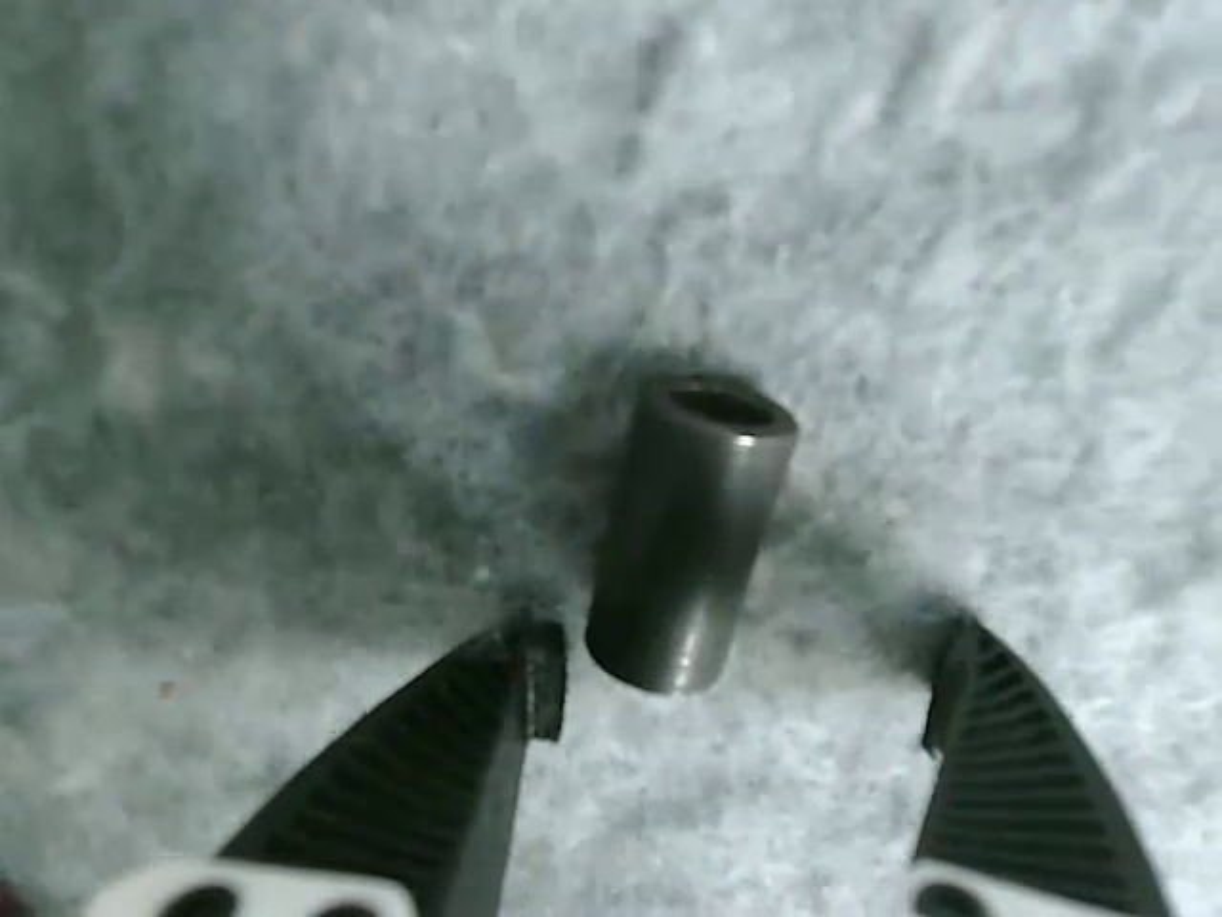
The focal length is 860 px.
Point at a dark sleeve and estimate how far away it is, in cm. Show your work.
Location: (688, 526)
Edges: (634, 684), (730, 376)
Apparent size = √((730 − 634)² + (684 − 376)²) = 323 px
Physical size ≈ 4.3 cm
Distance from the camera = focal length × physical size / apparent size = 860 × 4.3 / 323 = 11.4 cm
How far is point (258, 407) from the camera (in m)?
0.118
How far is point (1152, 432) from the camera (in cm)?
11.3
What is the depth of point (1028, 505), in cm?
11.9
